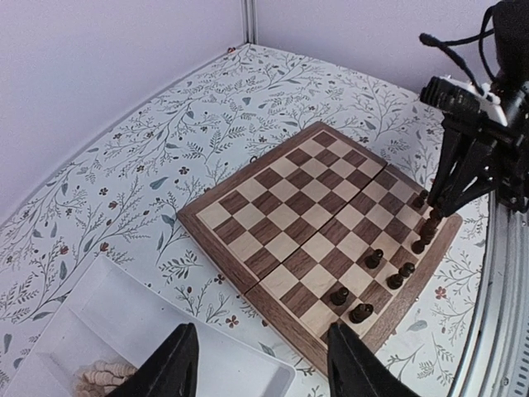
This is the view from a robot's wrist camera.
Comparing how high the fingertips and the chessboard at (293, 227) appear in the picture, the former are lower.
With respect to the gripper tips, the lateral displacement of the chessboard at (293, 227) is 36 millimetres right.
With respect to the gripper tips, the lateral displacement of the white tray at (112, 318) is 181 millimetres left.
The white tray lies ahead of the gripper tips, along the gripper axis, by 130 millimetres.
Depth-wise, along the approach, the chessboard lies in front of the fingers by 225 millimetres.
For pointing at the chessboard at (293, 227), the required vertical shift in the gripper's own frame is down.
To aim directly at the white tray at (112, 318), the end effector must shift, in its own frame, down.
